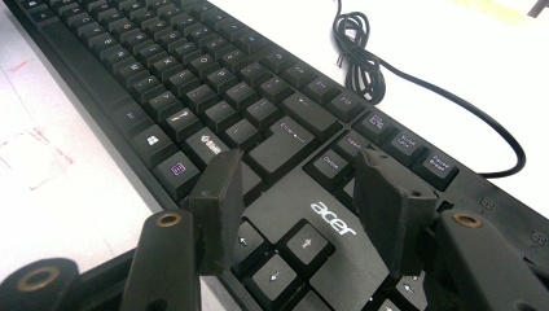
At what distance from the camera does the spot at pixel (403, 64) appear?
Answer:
0.233 meters
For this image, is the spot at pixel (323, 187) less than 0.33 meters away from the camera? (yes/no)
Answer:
yes
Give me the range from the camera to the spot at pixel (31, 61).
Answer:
0.208 meters
